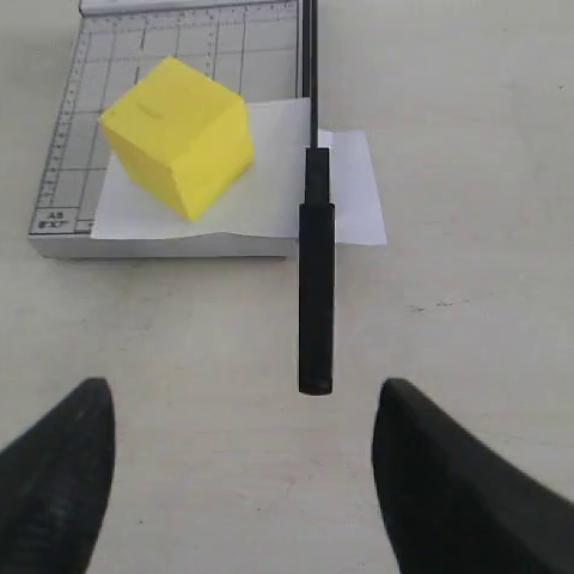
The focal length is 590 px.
Is the yellow cube at x=177, y=134 still farther away than 40 centimeters along the line the tool tip is pointing?
No
What left-right shift would put the TCP in line with the paper at x=260, y=203?
1.2 centimeters to the right
What is the depth gap between the gripper fingertips and the paper at x=260, y=203, along the approach direction only?
25.7 centimeters
wrist view, how much up or down to line the jaws with the yellow cube at x=177, y=134?
2.7 centimeters up
Horizontal alignment with the yellow cube at x=177, y=134 requires moving which way, left or right?
Left
